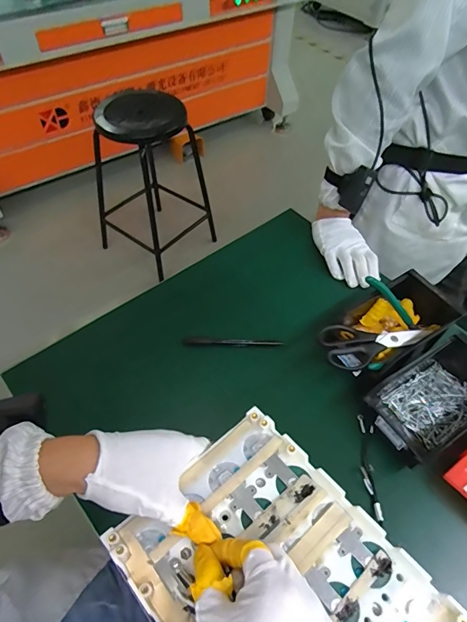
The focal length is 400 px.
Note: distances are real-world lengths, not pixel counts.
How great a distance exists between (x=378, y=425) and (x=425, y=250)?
516 mm

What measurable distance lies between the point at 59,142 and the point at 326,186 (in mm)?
1802

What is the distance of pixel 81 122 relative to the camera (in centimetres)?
205.4

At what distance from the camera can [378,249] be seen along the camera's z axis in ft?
2.933

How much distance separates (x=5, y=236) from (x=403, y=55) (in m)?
2.091

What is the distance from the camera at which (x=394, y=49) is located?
0.592 meters

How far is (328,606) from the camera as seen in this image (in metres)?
0.287

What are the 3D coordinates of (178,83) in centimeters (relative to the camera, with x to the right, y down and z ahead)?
(-29.4, -121.3, 223.6)

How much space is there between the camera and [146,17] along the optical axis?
182.7 centimetres

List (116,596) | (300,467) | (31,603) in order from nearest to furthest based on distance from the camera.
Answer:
(300,467)
(31,603)
(116,596)

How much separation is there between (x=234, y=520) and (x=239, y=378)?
0.277 metres

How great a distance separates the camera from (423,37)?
57.5cm

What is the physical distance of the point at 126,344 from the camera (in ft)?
1.930

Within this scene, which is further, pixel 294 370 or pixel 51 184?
pixel 51 184

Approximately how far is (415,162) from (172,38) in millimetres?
1682

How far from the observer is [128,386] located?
57.0 centimetres

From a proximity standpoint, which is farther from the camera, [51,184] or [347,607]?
[51,184]

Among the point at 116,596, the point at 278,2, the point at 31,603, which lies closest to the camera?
the point at 31,603

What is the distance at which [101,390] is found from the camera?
1.860 feet

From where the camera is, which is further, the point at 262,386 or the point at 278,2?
the point at 278,2

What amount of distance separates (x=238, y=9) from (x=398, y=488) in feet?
7.537

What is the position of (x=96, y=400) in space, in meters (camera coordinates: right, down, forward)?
(-0.198, 0.132, 0.562)

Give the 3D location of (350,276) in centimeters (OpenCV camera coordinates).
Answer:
(20.8, -5.8, 71.1)
